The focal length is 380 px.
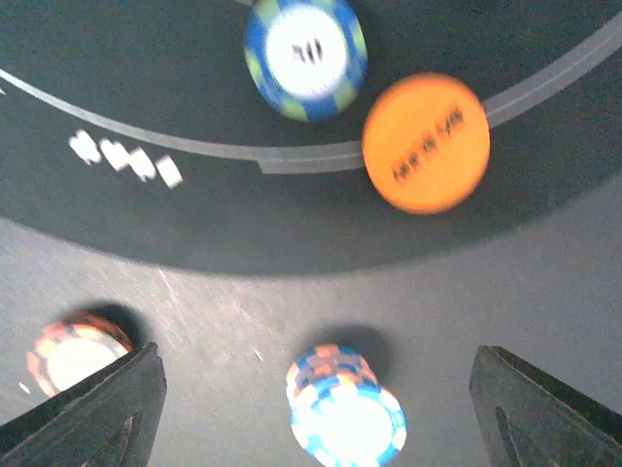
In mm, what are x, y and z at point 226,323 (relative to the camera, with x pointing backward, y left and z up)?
(-166, 35, -39)

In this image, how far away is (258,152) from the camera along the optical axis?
0.486ft

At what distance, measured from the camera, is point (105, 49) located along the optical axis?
0.137m

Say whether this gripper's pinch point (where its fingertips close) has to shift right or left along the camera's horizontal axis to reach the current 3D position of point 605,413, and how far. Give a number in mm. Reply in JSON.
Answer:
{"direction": "right", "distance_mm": 45}

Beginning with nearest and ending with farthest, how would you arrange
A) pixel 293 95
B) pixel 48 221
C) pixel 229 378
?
pixel 293 95 → pixel 48 221 → pixel 229 378

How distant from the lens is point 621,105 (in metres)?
0.149

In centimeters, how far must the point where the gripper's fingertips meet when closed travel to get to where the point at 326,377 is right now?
6.2

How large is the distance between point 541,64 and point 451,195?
60 millimetres

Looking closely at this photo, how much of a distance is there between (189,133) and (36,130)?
58mm

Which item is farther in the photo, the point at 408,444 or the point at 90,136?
the point at 408,444

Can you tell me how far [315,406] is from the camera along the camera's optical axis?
0.146 meters

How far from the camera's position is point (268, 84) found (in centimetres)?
12.9

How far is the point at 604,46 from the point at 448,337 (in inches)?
5.17

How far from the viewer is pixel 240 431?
0.588ft

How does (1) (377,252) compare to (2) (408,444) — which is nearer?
(1) (377,252)

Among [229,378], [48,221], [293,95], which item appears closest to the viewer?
[293,95]

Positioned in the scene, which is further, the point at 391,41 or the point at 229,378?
the point at 229,378

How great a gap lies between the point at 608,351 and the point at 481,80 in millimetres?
140

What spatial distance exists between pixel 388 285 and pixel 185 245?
87 mm

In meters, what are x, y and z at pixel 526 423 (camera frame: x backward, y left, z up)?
(-0.072, -0.042, -0.036)

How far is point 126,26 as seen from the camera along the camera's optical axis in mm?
136

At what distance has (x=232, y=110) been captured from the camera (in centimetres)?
14.4

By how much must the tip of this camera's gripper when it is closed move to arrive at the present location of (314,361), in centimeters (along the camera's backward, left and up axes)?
(-6.9, 0.0, -2.1)

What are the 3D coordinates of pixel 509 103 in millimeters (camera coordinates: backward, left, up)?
(-147, -79, 51)

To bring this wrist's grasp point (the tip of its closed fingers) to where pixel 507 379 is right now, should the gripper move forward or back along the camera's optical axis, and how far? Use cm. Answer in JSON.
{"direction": "back", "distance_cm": 1.8}

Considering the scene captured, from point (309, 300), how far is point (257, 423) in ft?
0.220

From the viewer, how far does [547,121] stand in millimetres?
149
